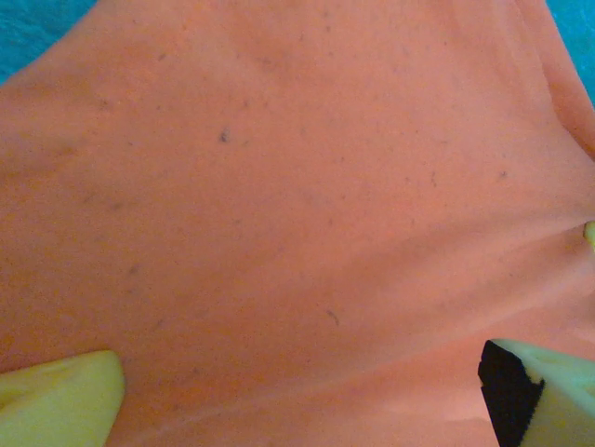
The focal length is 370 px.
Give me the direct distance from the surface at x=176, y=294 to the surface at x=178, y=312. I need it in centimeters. about 0.5 cm
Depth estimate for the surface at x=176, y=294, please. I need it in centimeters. about 10.7 cm
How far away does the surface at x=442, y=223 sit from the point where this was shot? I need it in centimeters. about 17.5 cm
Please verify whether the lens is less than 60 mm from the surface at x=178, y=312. no
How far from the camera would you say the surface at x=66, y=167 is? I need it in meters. about 0.093 m
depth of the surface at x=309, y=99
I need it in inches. about 5.3 in
